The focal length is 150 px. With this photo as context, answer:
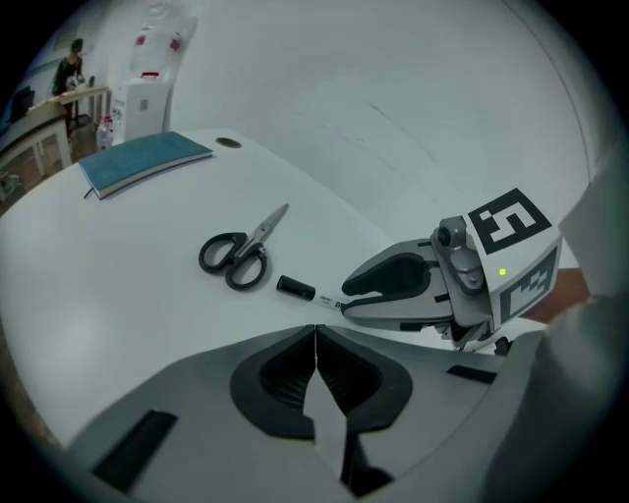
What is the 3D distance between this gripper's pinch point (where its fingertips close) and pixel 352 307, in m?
0.044

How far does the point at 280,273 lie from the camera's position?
0.163 metres

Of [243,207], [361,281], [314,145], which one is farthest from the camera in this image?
[314,145]

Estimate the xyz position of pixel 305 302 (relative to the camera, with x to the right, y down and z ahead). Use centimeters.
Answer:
(-0.8, 5.5, 15.7)

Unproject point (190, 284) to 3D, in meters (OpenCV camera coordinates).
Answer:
(-0.105, 0.028, 0.105)

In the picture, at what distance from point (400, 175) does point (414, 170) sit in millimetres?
59

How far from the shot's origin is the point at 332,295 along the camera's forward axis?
7.23 inches

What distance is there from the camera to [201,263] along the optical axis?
4.53 inches

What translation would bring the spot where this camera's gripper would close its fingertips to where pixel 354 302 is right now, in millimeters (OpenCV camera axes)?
(34, -2, 34)

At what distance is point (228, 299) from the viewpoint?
4.61 inches

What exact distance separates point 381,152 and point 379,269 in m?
0.535

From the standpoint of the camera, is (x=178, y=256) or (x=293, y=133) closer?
(x=178, y=256)

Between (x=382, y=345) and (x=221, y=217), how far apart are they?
0.201 metres

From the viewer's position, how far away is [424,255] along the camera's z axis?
0.131 metres

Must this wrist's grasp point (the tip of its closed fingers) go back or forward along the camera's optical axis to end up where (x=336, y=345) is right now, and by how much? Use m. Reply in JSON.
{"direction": "back", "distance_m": 0.032}

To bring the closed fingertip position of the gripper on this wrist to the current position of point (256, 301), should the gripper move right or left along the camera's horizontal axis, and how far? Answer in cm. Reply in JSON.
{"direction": "left", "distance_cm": 6.1}

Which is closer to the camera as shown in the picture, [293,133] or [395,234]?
[293,133]

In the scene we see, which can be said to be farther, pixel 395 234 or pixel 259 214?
pixel 395 234

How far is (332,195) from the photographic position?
0.420m

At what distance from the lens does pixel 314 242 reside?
0.232 m

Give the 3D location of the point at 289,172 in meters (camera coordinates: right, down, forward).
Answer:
(-0.062, -0.209, 0.359)

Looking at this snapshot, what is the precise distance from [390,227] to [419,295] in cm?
60.4

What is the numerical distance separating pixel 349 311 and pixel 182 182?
273 mm

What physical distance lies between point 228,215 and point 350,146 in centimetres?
53.8

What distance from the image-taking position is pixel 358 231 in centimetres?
35.1

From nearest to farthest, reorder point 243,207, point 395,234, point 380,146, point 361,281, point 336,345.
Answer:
point 336,345, point 361,281, point 243,207, point 380,146, point 395,234

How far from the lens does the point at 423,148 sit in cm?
41.2
